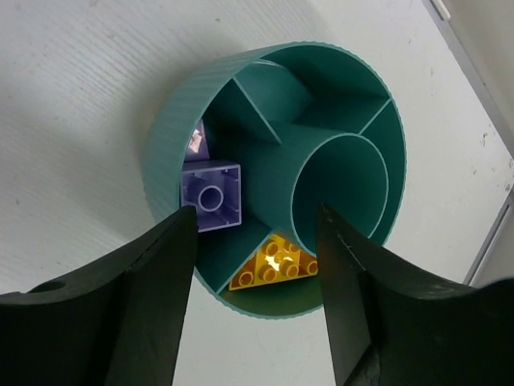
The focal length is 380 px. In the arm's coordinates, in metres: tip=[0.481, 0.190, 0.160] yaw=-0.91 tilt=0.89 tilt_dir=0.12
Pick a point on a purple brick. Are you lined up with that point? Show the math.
Purple brick: pixel (212, 181)
Going straight down, the gripper lands at: (207, 191)
Gap right in the picture ≈ 0.003 m
Gap up in the picture ≈ 0.004 m
Picture right, in the arm's axes = (cos(yaw), sin(yaw)) = (cos(-0.91), sin(-0.91)) = (0.614, -0.790)
Picture up, in the arm's axes = (-sin(yaw), cos(yaw)) = (0.790, 0.614)
Move = gap right · picture right + gap up · picture up = 0.003 · (0.614, -0.790) + 0.004 · (0.790, 0.614) = (0.005, 0.000) m
Target = tip + move = (0.481, 0.190) + (0.005, 0.000) = (0.486, 0.190) m
Distance to move = √(0.005² + 0.000²) = 0.005 m
Lined up (within 0.02 m)? 0.005 < 0.02, so yes
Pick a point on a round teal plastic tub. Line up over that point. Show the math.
Round teal plastic tub: pixel (302, 114)
Going straight down, the gripper lands at: (207, 191)
Gap right in the picture ≈ 0.097 m
Gap up in the picture ≈ 0.035 m
Picture right, in the arm's axes = (cos(yaw), sin(yaw)) = (cos(-0.91), sin(-0.91)) = (0.614, -0.790)
Picture up, in the arm's axes = (-sin(yaw), cos(yaw)) = (0.790, 0.614)
Move = gap right · picture right + gap up · picture up = 0.097 · (0.614, -0.790) + 0.035 · (0.790, 0.614) = (0.087, -0.055) m
Target = tip + move = (0.481, 0.190) + (0.087, -0.055) = (0.568, 0.135) m
Distance to move = √(0.087² + (-0.055)²) = 0.103 m
Lined up before the move (within 0.02 m)? 0.103 ≥ 0.02, so no
